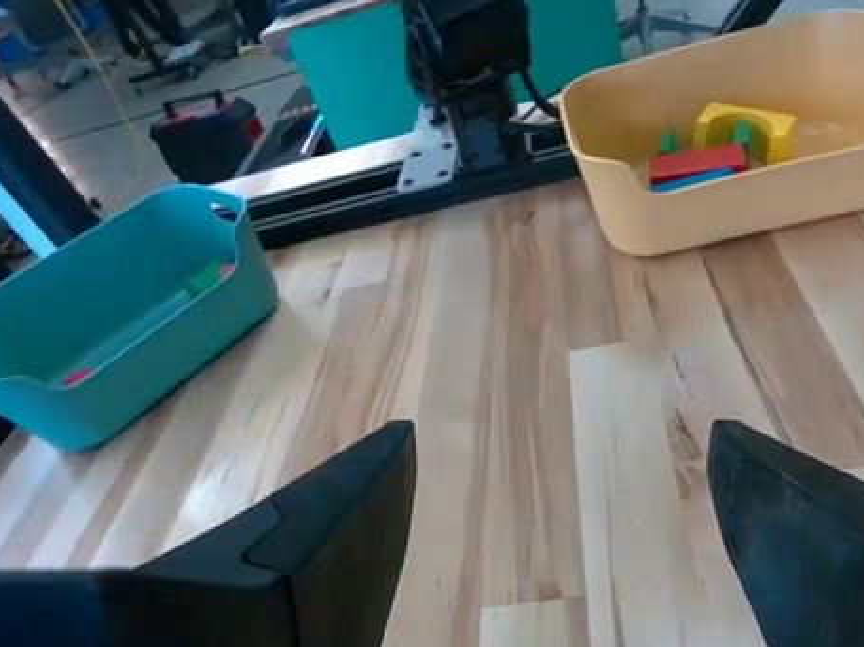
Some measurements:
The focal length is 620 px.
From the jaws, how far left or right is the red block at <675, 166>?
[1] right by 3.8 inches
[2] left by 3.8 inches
1
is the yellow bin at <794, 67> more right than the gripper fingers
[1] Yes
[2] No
1
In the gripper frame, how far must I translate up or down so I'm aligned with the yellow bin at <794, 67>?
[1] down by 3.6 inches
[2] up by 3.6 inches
2
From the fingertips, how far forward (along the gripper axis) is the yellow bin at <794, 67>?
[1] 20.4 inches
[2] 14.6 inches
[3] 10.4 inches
2
